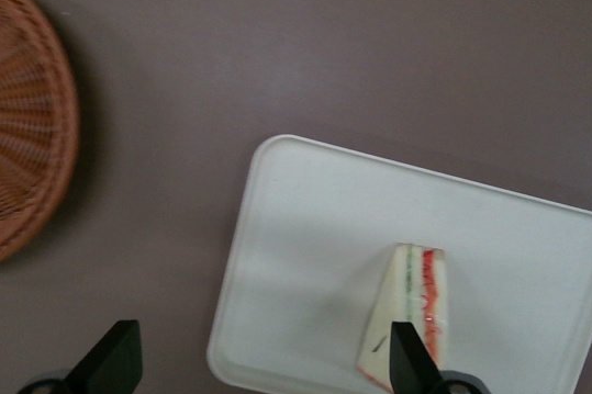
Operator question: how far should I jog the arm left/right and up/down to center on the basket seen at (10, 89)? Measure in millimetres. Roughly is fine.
262 millimetres to the left / 108 millimetres up
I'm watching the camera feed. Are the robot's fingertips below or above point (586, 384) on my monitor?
above
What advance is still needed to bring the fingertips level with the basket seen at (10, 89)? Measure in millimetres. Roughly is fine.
about 261 millimetres
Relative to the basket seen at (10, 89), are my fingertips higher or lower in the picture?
lower
